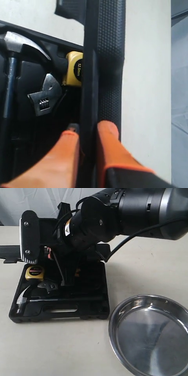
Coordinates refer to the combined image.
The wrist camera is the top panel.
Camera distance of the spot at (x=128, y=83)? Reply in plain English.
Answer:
Looks like 44 centimeters.
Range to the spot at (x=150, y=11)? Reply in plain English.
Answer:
It's about 53 centimeters away.
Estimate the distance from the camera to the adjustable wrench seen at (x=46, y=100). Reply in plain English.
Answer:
Depth: 27 centimeters.
